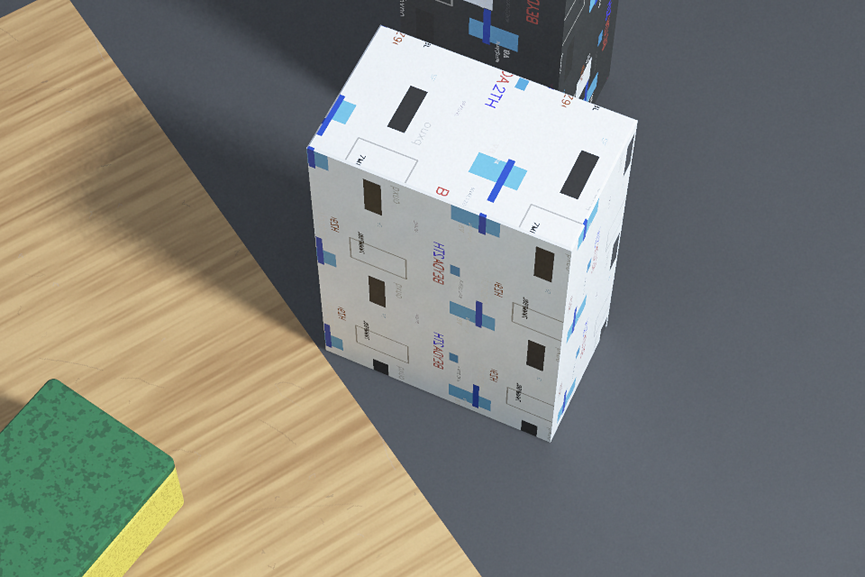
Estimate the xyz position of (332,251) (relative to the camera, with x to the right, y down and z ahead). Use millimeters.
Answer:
(-38, -14, 772)

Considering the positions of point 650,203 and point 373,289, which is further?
point 650,203

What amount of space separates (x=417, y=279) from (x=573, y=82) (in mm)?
136

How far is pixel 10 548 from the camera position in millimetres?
759

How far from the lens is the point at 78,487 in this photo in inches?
30.37

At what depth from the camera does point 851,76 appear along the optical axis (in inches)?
36.19

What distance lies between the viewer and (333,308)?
2.663 feet

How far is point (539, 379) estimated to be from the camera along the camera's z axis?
78.3cm

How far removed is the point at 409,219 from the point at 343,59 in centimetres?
21.6

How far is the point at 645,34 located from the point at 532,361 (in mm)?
223

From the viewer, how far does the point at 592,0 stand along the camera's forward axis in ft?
2.685

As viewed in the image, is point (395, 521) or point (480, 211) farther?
point (395, 521)

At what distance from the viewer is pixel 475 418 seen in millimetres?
831

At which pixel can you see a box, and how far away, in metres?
(468, 228), 0.713 metres

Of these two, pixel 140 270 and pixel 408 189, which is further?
pixel 140 270

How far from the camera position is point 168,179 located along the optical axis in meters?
0.891

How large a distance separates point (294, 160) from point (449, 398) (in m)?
0.139

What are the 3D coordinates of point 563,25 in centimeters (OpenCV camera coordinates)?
(5.1, -10.3, 78.5)
